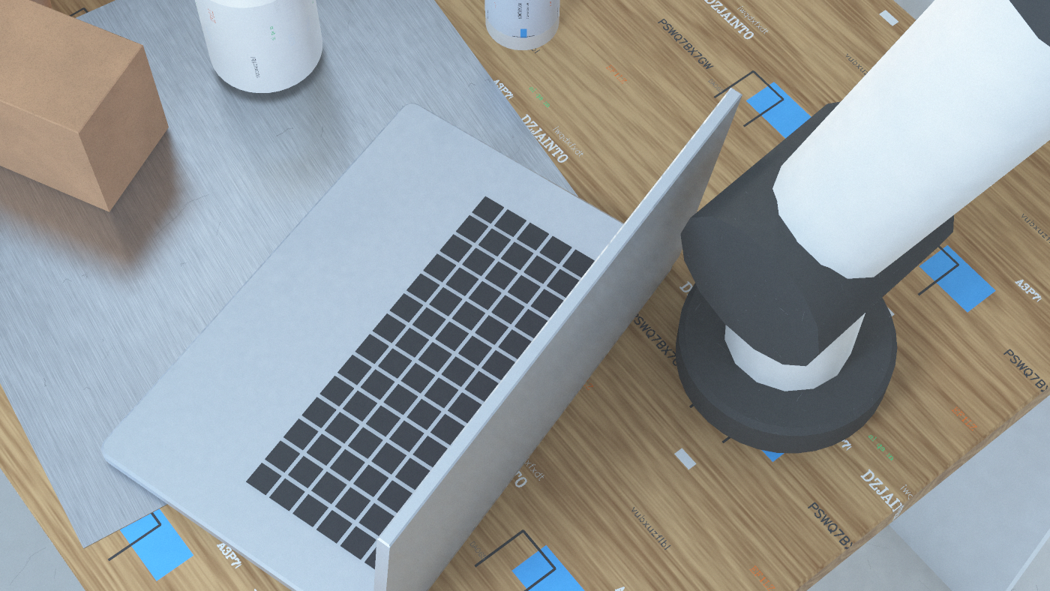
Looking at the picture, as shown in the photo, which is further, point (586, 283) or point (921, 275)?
point (921, 275)

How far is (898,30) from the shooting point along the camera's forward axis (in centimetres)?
129.1

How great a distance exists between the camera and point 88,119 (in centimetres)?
113.2

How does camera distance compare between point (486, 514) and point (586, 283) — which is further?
point (486, 514)

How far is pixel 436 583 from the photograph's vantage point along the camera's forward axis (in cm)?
107.7

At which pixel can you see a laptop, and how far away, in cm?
(401, 355), 114.0 cm

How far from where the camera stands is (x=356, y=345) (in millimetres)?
1145

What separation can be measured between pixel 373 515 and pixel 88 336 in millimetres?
241

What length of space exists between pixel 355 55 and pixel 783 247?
45.2cm

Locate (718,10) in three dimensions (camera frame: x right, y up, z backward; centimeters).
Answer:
(14.6, 21.5, -130.0)

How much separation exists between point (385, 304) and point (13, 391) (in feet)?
0.831

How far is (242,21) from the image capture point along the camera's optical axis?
118.2cm

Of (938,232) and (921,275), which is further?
(921,275)

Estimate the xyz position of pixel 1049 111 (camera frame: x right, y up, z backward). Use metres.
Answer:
(0.225, 0.079, -0.738)

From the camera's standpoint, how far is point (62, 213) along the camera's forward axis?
47.66 inches

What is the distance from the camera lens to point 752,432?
3.611 ft

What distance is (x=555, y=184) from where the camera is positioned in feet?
3.969

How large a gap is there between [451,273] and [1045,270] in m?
0.410
